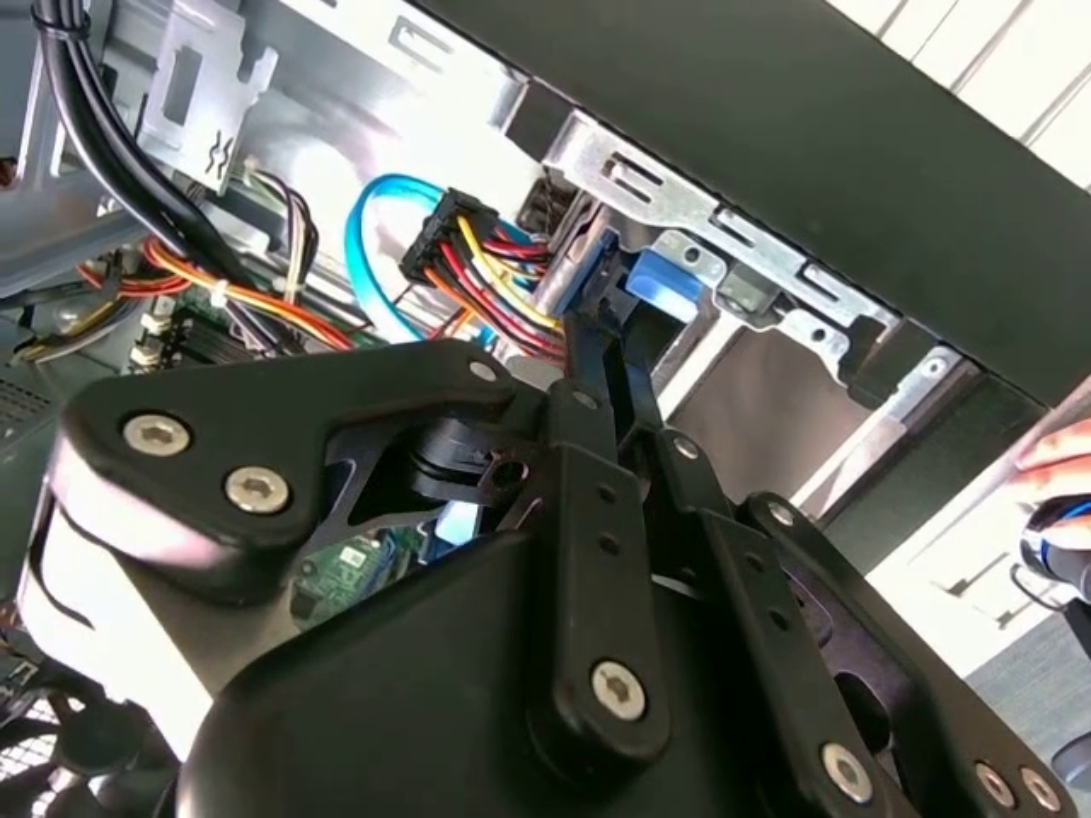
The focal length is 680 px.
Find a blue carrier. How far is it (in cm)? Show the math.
Position in the image: (657, 283)
Edge pixels: (632, 267), (698, 303)
Size in the image = √((698 - 632)² + (303 - 267)²) = 75 px
Real size ≈ 1.7 cm
Depth = focal length · real size / size in the image = 680 · 1.7 / 75 = 15.4 cm
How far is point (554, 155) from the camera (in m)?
0.13
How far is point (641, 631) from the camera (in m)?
0.07
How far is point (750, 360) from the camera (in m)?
0.29
